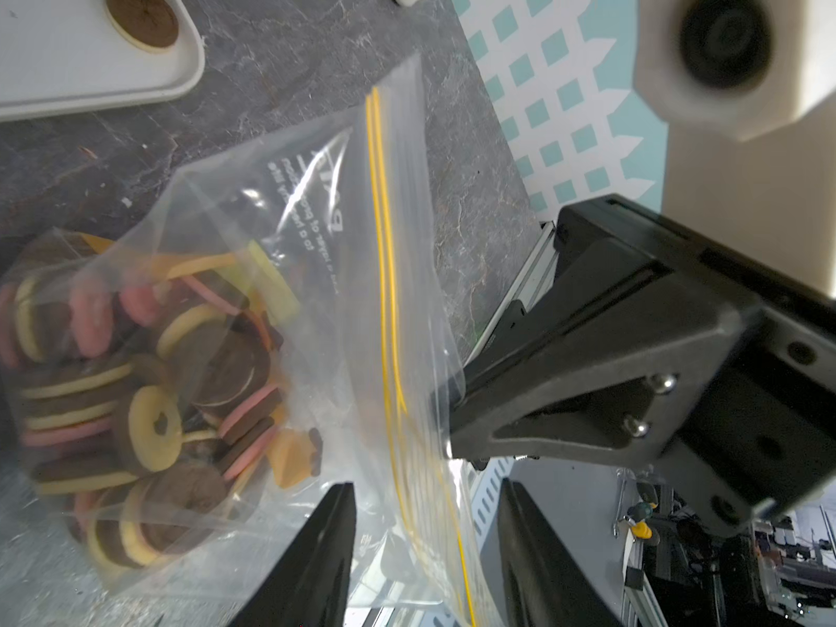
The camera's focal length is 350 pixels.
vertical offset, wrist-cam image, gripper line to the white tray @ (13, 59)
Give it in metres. Jog 0.108 metres up.
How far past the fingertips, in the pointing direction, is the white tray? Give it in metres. Close to 0.121 metres.
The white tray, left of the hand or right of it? Left, that's it.
